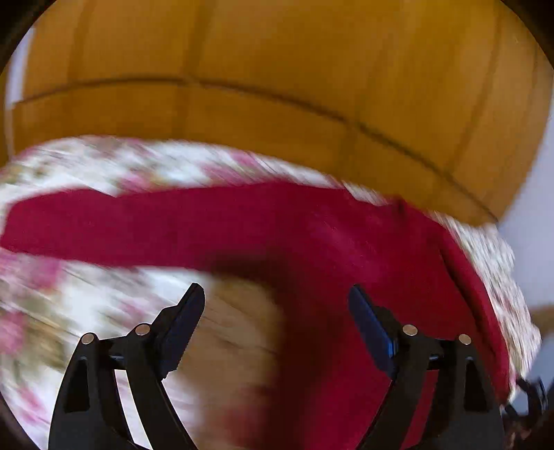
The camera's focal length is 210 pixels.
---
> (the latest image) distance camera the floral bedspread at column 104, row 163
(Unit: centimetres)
around 28.0 centimeters
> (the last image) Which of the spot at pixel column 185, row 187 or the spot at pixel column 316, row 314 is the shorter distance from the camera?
the spot at pixel column 316, row 314
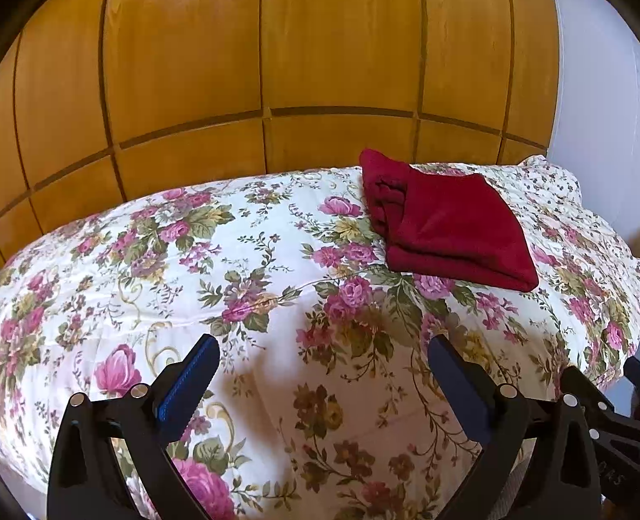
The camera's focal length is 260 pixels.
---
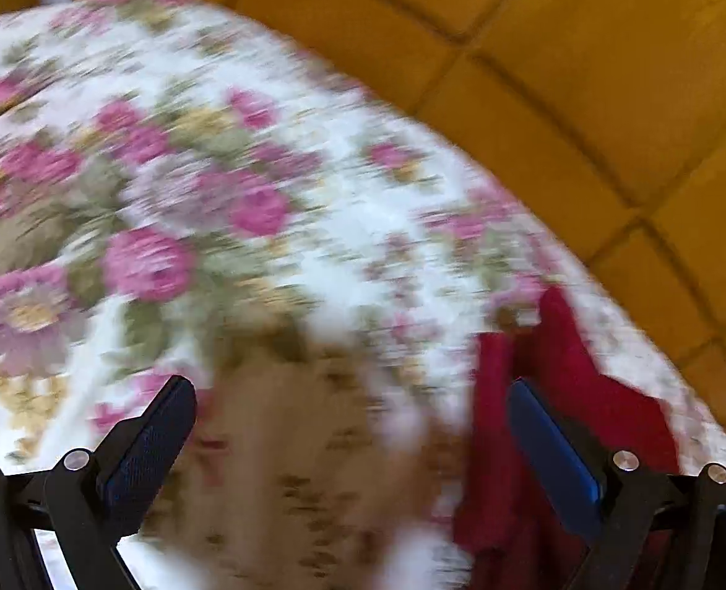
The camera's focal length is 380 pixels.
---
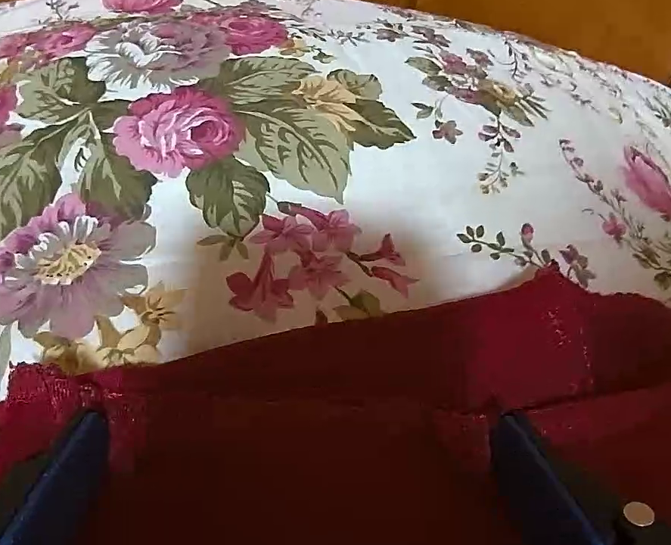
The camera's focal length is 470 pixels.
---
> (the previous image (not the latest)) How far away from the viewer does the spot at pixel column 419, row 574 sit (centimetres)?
around 14.9 centimeters
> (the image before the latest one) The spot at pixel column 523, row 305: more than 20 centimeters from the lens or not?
yes
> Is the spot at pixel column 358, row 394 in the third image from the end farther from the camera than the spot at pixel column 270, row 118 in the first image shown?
no
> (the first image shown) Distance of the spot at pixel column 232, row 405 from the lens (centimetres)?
around 12.4 centimeters
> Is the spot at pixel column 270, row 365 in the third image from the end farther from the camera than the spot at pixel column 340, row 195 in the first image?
no
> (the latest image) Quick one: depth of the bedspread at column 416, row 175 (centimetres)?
around 18.5 centimeters
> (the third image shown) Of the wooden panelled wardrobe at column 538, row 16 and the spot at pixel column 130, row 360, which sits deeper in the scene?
the wooden panelled wardrobe at column 538, row 16
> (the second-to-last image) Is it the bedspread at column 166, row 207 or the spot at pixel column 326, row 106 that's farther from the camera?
the spot at pixel column 326, row 106
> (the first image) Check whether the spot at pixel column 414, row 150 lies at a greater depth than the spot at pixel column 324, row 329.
yes
